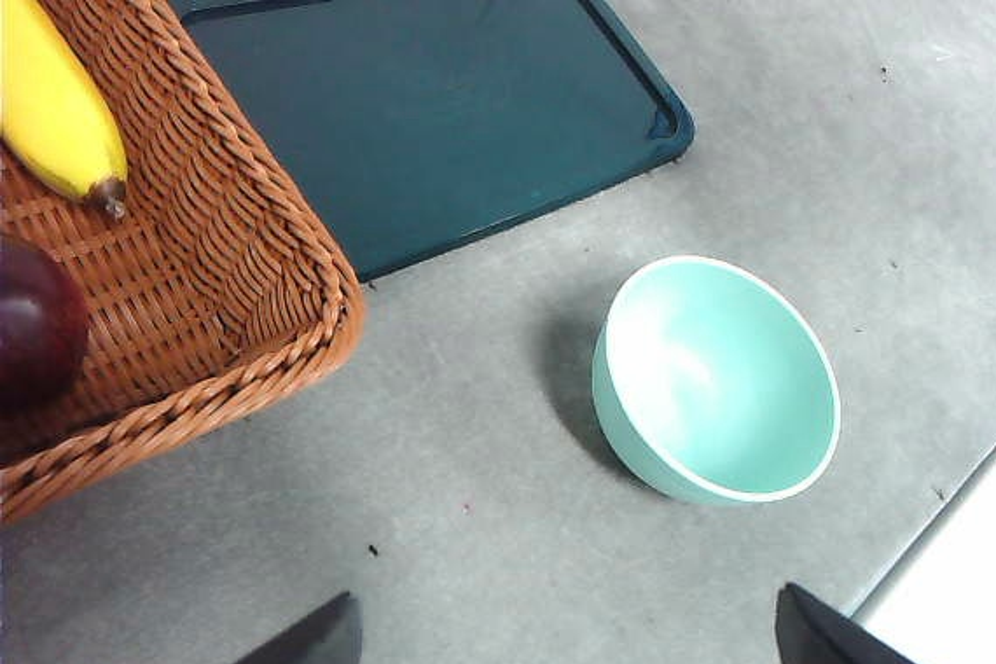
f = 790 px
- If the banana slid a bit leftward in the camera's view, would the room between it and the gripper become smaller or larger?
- larger
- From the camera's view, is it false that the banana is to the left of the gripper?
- no
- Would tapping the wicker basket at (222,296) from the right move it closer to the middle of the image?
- no
